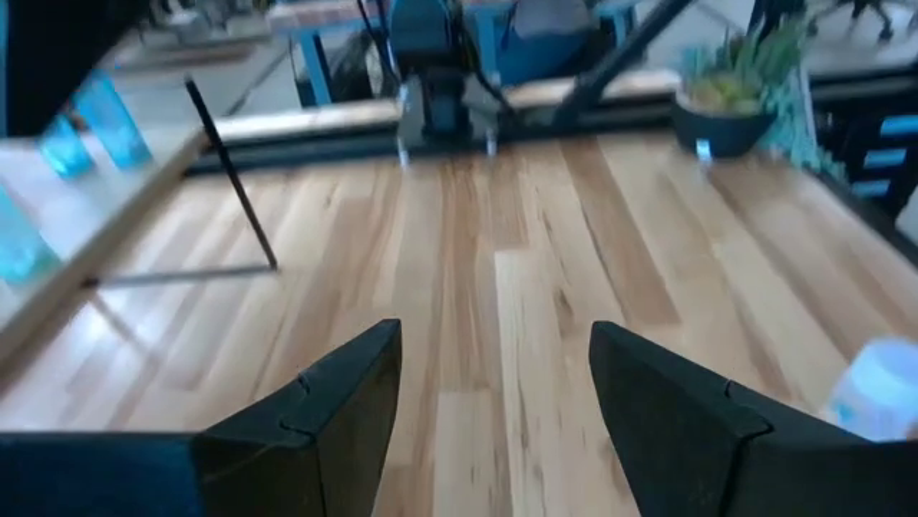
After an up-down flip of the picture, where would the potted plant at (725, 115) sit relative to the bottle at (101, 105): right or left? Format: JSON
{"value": "right"}

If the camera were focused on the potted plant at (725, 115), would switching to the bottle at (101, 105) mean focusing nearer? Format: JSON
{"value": "yes"}

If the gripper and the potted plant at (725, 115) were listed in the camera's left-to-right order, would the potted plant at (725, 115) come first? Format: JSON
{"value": "no"}

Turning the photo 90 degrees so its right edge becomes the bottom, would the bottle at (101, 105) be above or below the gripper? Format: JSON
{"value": "above"}

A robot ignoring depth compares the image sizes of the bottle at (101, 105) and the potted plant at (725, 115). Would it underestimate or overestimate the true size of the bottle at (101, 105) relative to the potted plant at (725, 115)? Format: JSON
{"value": "overestimate"}

